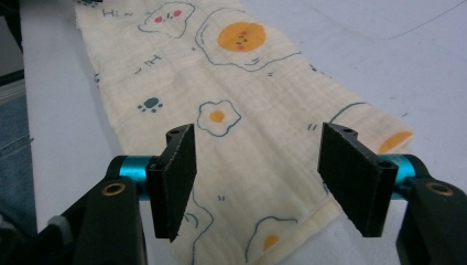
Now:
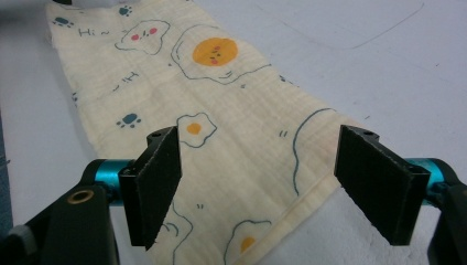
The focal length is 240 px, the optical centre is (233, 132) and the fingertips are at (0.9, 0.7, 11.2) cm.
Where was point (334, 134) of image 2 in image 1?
[369, 130]
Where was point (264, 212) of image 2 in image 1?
[290, 209]
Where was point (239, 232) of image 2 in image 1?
[262, 229]
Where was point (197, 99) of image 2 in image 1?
[221, 86]
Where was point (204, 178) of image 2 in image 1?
[226, 169]
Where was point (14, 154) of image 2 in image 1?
[38, 132]
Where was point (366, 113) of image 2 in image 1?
[404, 109]
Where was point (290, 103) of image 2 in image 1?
[321, 94]
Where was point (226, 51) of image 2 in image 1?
[253, 36]
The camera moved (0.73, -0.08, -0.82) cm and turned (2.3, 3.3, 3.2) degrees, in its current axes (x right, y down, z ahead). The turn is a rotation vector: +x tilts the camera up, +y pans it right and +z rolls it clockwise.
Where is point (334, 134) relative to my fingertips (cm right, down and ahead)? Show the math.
Same point in image 1: (369, 130)
Lens distortion: small
Corrected for the turn = (369, 130) rotated by (-2.3, -3.3, -3.2) degrees = (351, 133)
Shift in x = 351 - 334 = 17 px
Pixels from centre = 351 - 233 = 118 px
Depth = (focal length * move right - pixels from centre * move ahead) / shift = (240 * 0.73 - 118 * (-0.82)) / 17 = (175.2 - (-96.76)) / 17 = 271.96 / 17 = 16.0 cm
Right of the camera = (x - centre x) * depth / focal length = (334 - 233) * 16.0 / 240 = 6.7 cm
Down from the camera = (y - centre y) * depth / focal length = (134 - 132) * 16.0 / 240 = 0.1 cm
Offset = (right, down, depth) - fingertips = (6.7, 0.1, 16.0) - (0.9, 0.7, 11.2) = (5.8, -0.6, 4.8) cm
Is that point where the fingertips would close? no
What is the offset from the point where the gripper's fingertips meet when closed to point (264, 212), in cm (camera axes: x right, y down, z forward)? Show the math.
Same point in image 1: (290, 209)
Lens distortion: small
Corrected for the turn = (290, 209) rotated by (-2.3, -3.3, -3.2) degrees = (281, 216)
Shift in x = 281 - 264 = 17 px
Pixels from centre = 281 - 233 = 48 px
Depth = (focal length * move right - pixels from centre * move ahead) / shift = (240 * 0.73 - 48 * (-0.82)) / 17 = (175.2 - (-39.36)) / 17 = 214.56 / 17 = 12.6 cm
Right of the camera = (x - centre x) * depth / focal length = (264 - 233) * 12.6 / 240 = 1.6 cm
Down from the camera = (y - centre y) * depth / focal length = (212 - 132) * 12.6 / 240 = 4.2 cm
Offset = (right, down, depth) - fingertips = (1.6, 4.2, 12.6) - (0.9, 0.7, 11.2) = (0.7, 3.5, 1.4) cm
Is that point where the fingertips would close? no
